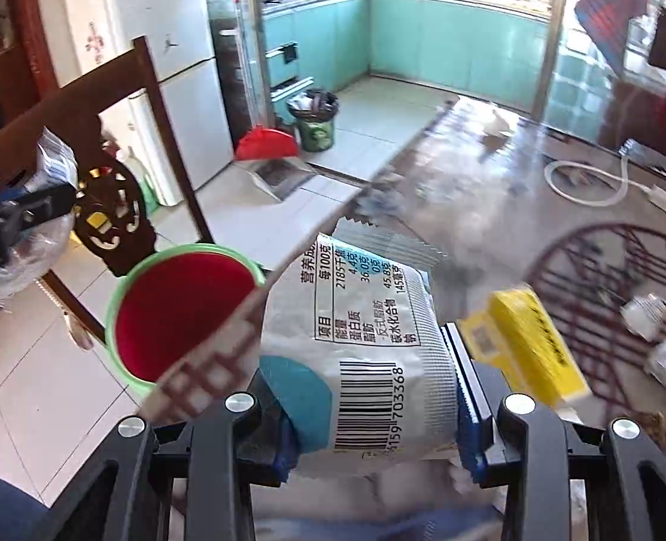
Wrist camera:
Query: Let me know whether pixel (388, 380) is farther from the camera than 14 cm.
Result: nope
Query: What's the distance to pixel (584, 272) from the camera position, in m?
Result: I'd say 0.35 m.
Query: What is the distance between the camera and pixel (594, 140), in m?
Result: 0.93 m or so.
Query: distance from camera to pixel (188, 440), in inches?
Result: About 3 in.
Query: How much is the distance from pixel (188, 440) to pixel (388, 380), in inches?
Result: Roughly 2 in in a straight line.
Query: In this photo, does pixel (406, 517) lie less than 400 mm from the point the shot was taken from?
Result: yep
